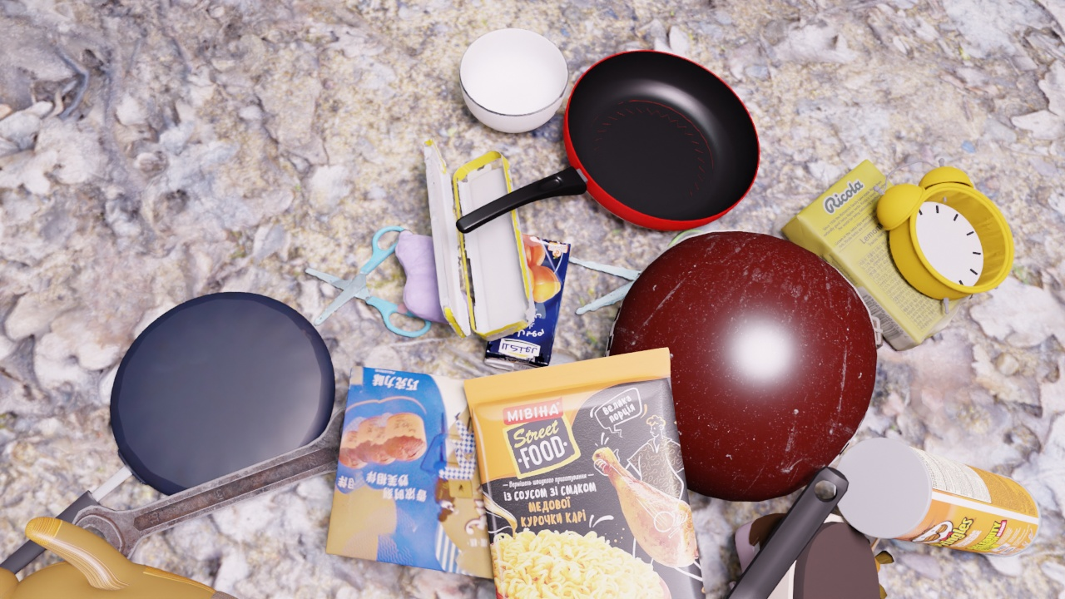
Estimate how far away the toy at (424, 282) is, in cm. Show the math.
Edges: (410, 231), (426, 320)
Physical span across the view ~ 8.8 cm
Apparent span = sqrt((426 - 410)**2 + (320 - 231)**2) = 90 px
Focal length ~ 760 px
Distance = focal length * physical span / apparent span = 760 * 8.8 / 90 = 74.3 cm
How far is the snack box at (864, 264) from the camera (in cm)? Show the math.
Edges: (820, 195), (945, 327)
Physical span across the view ~ 19.0 cm
Apparent span = sqrt((945 - 820)**2 + (327 - 195)**2) = 182 px
Distance = focal length * physical span / apparent span = 760 * 19.0 / 182 = 79.3 cm
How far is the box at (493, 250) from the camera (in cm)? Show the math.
Edges: (470, 161), (491, 340)
Physical span across the view ~ 17.2 cm
Apparent span = sqrt((491 - 470)**2 + (340 - 161)**2) = 180 px
Distance = focal length * physical span / apparent span = 760 * 17.2 / 180 = 72.6 cm
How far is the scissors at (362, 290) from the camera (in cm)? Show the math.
Edges: (313, 322), (430, 322)
Physical span across the view ~ 11.6 cm
Apparent span = 430 - 313 = 117 px
Distance = focal length * physical span / apparent span = 760 * 11.6 / 117 = 75.4 cm
